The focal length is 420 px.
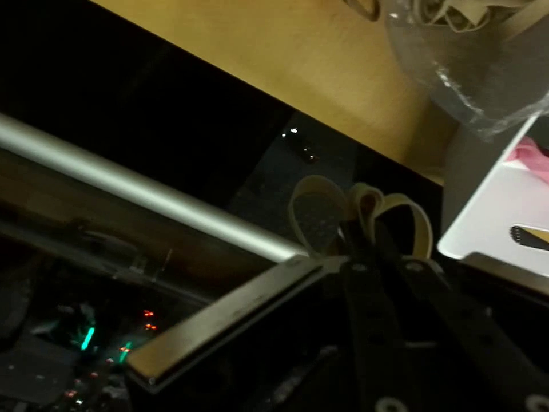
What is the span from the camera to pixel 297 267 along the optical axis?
0.126 meters

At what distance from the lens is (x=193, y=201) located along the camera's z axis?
0.541 metres

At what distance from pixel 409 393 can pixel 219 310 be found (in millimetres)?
52

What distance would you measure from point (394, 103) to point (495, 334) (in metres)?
0.489

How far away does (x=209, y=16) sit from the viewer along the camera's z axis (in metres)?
0.502

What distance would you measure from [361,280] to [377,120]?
19.10 inches

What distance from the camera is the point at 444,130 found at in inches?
21.56

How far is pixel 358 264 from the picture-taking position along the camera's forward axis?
123mm

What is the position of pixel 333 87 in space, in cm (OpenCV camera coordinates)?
(7.6, -15.3, 54.1)

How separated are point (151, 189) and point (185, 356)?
458mm

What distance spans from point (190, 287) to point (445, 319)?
69.5cm

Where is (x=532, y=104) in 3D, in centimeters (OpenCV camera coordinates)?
(19.8, -7.8, 31.4)

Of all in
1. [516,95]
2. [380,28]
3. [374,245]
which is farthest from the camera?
[380,28]

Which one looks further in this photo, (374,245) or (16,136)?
(16,136)

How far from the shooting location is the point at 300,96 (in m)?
0.565

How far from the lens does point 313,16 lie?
0.471 meters

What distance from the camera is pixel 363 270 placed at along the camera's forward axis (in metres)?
0.120

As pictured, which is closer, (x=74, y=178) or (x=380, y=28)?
(x=380, y=28)

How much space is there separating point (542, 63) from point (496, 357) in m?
0.317

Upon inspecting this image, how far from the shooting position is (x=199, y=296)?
0.759 metres

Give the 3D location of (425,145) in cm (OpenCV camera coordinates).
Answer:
(21.0, -8.4, 57.6)

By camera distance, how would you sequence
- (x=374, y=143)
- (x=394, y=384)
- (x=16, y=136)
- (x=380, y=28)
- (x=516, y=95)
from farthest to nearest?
(x=374, y=143), (x=16, y=136), (x=380, y=28), (x=516, y=95), (x=394, y=384)

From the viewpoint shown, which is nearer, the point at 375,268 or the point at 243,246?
the point at 375,268
